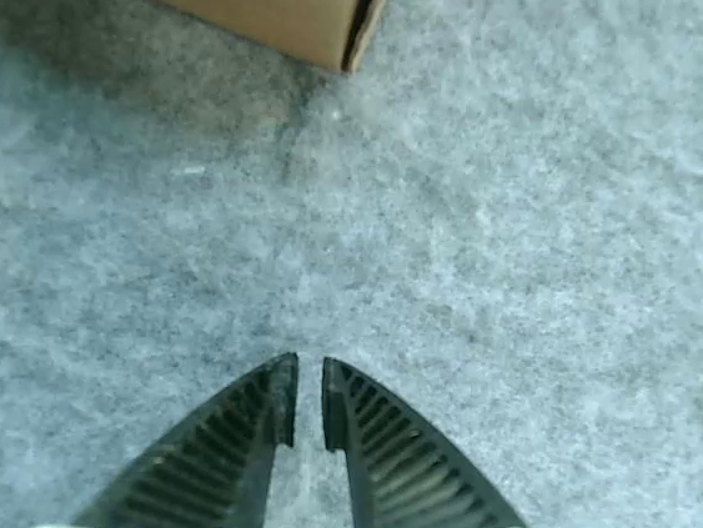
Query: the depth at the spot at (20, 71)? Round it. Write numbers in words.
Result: thirteen centimetres
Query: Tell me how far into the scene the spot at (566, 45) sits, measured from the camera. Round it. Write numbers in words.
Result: fourteen centimetres
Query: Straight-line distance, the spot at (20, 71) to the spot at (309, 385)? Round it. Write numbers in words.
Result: ten centimetres
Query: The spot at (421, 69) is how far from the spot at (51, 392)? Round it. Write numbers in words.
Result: eleven centimetres
